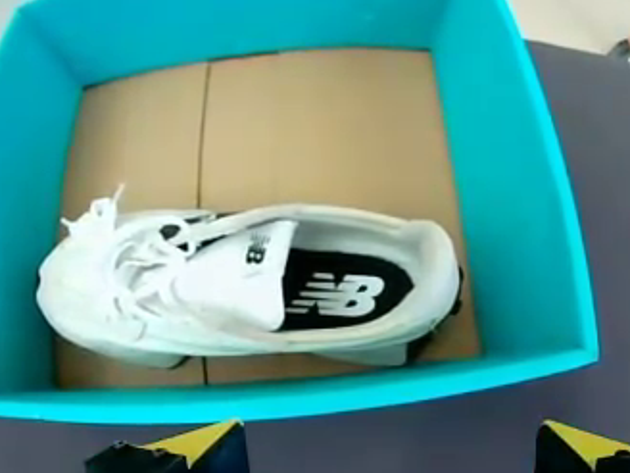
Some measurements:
- For this image, determine the depth of the point at [625, 27]. A rough figure will do. Tell me briefly.
- Depth: 56 inches.
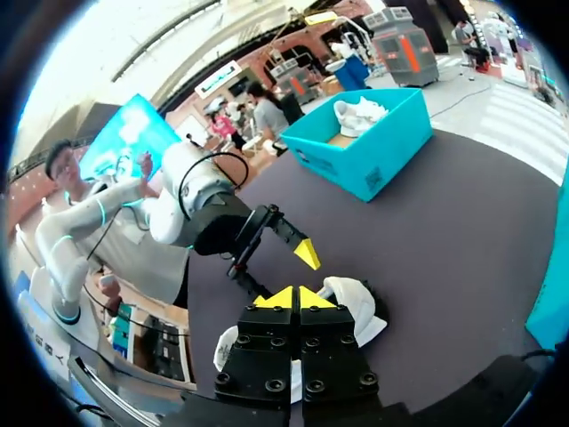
- For this image, determine the depth of the point at [241, 136]. A rough figure will do. Tell me briefly.
- Depth: 159 inches.
